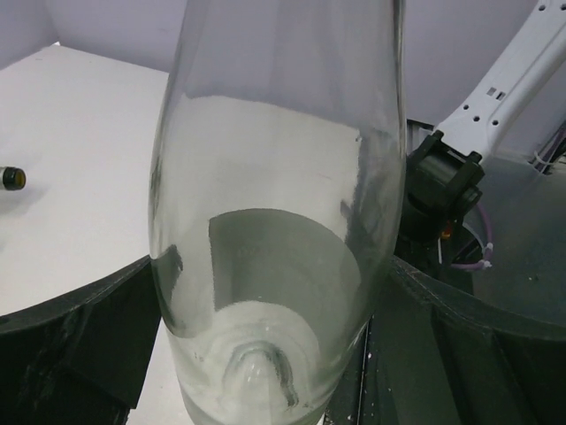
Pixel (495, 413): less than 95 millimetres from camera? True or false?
True.
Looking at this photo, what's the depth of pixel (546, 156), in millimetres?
Estimated at 643 millimetres.
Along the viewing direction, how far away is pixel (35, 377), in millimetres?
Depth: 69 millimetres.
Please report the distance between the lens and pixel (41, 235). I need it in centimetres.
Depth: 41.3 centimetres.
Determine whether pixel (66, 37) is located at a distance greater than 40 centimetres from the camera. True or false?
True.
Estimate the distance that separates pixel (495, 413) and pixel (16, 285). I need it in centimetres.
Close to 44.6 centimetres.
